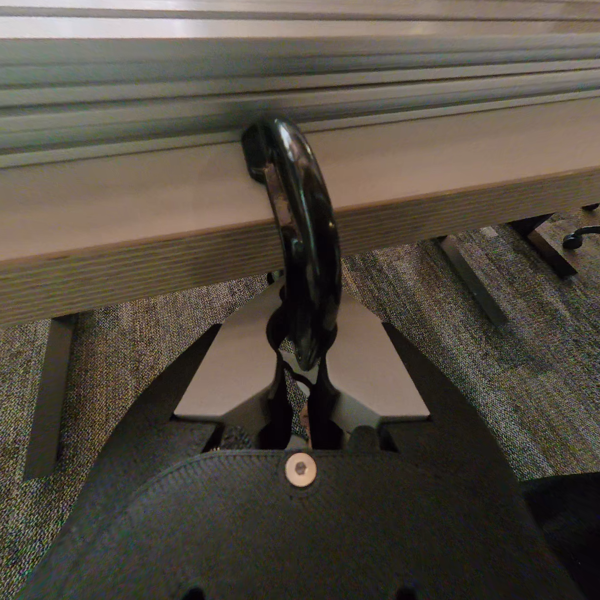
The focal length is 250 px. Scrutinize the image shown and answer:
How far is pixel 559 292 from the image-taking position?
1002mm

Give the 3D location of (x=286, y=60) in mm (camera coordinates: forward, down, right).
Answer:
(91, -87, -5)

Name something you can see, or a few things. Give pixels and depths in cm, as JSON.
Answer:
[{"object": "wooden table", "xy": [162, 259], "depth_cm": 8.5}, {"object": "grey carpet", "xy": [487, 324], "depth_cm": 90.0}, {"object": "glossy black C-clamp", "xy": [300, 227], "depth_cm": 6.6}, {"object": "silver aluminium rail", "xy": [194, 107], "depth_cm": 9.1}]

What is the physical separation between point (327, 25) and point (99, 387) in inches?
34.88

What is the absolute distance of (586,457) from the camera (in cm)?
71.7

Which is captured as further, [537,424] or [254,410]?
[537,424]

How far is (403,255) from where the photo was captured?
40.43 inches

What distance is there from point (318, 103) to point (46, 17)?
0.088 metres

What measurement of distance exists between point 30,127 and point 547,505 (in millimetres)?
493

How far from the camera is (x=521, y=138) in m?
0.129

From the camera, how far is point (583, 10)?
6.00 inches

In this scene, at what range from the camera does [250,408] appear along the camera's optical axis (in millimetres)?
68

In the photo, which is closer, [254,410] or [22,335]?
[254,410]

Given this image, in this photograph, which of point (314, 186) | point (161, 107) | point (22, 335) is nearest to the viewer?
point (314, 186)

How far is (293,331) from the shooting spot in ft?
0.335

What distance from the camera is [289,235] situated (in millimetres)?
80

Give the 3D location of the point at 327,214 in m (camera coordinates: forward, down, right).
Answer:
(0.065, -0.022, 0.007)
